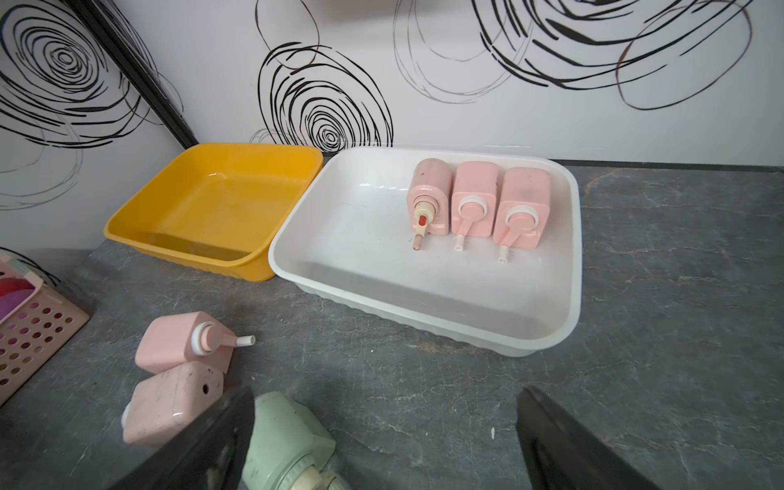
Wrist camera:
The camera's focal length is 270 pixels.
1. For alignment with the pink pencil sharpener at (183, 337), what lateral step should the arm take? Roughly is fine.
left: 218 millimetres
2. How far should I advance the hand so its fingertips are level with the pink pencil sharpener at (183, 337)? Roughly is fine.
approximately 158 millimetres
3. Camera-to-white plastic tray at (507, 308) range? Roughly is fine.
approximately 324 millimetres
4. Figure out whether the white plastic tray at (507, 308) lies left or right of the hand.
right
